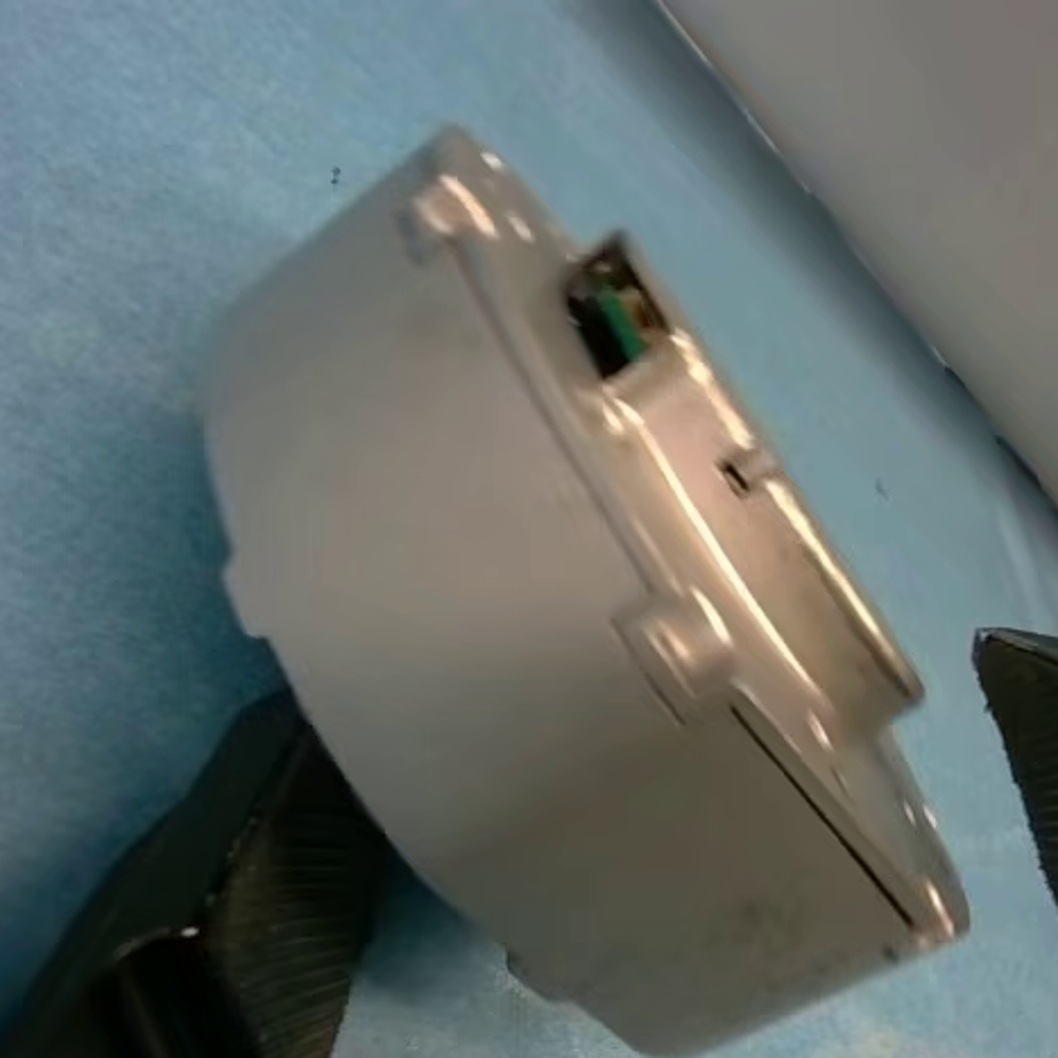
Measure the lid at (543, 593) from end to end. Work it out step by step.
Real size ≈ 8.5 cm
Endpoints: (313, 238), (810, 1004)
Size in the image = √((810 − 313)² + (1004 − 238)²) = 913 px
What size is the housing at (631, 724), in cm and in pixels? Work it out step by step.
Real size ≈ 8.5 cm
Endpoints: (310, 239), (814, 1000)
Size in the image = √((814 − 310)² + (1000 − 239)²) = 913 px
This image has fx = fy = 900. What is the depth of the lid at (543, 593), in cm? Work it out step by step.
Depth = focal length × real size / size in the image = 900 × 8.5 / 913 = 8.4 cm
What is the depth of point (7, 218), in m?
0.097
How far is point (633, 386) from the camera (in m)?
0.074
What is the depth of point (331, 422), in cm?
7.2
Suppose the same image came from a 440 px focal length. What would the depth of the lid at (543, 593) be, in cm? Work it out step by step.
Depth = focal length × real size / size in the image = 440 × 8.5 / 913 = 4.1 cm
